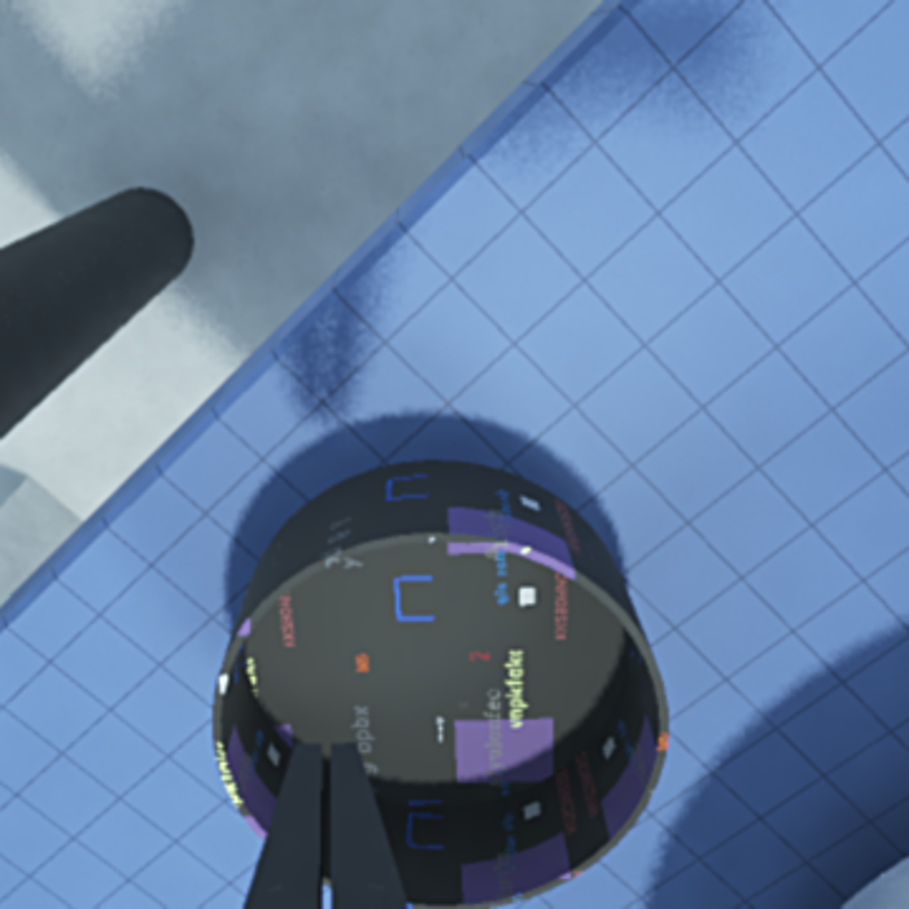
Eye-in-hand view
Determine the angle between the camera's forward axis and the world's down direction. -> 22 deg
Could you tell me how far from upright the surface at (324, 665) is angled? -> 90 deg
